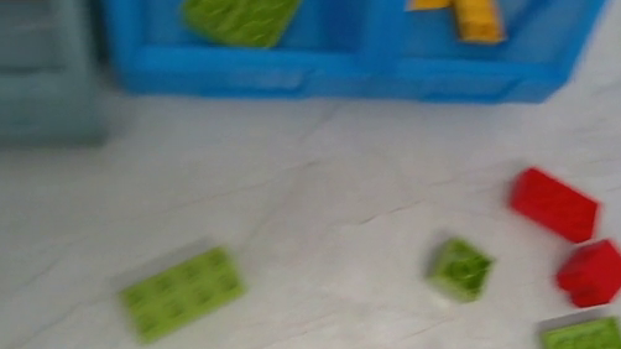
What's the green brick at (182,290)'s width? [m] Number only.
0.032
